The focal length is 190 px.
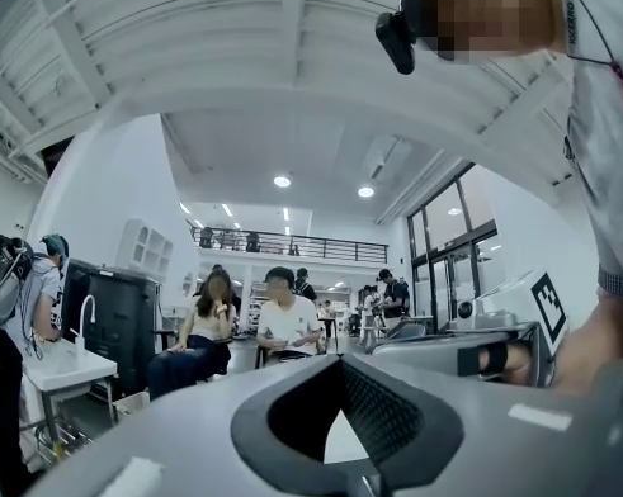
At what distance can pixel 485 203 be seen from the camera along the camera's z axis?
3.312 metres

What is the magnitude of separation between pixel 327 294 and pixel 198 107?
6825 millimetres

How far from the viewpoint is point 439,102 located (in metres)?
1.244

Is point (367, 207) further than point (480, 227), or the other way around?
point (367, 207)

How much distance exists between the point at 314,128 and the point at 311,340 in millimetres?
5528

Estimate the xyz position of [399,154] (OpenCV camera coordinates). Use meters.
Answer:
(2.433, -2.771, 4.853)

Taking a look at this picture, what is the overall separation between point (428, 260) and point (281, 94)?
574.2 cm

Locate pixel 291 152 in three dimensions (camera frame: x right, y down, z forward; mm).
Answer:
(-708, -3110, 5956)

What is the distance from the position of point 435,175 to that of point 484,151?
395.0 cm

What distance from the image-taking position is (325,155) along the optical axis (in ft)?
19.343

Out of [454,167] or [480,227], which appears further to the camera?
[454,167]

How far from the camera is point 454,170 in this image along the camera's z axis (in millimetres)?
4106

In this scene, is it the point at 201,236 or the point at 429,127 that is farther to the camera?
the point at 201,236

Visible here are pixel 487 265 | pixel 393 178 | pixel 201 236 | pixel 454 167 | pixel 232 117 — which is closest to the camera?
pixel 487 265

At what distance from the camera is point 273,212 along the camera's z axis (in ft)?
25.602

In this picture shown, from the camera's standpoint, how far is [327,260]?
6.915 meters

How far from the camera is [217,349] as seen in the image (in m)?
1.348

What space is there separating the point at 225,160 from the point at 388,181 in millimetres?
5820

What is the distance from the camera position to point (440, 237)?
4.837 metres

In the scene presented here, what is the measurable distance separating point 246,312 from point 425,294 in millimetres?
5682

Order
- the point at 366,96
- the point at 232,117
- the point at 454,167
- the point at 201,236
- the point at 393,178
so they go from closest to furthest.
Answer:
the point at 366,96 → the point at 454,167 → the point at 232,117 → the point at 393,178 → the point at 201,236

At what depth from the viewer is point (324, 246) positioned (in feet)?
23.864

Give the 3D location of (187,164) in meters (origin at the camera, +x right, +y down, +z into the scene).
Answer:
(-4.765, -3.205, 6.515)
